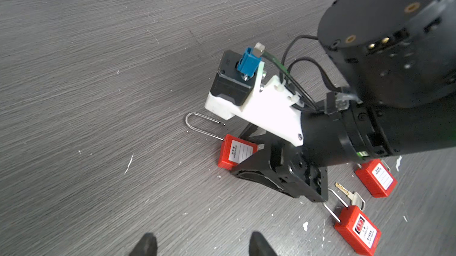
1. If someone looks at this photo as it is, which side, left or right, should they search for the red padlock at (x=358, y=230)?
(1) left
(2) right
(2)
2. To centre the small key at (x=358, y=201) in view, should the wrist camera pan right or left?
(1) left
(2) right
(2)
